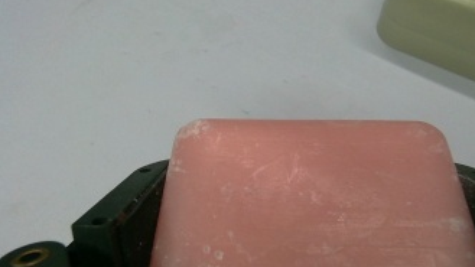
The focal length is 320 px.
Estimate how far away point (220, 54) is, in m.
0.17
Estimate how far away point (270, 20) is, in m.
0.19
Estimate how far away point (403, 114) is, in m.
0.14
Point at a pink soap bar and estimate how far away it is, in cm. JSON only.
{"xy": [316, 233], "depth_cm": 6.9}
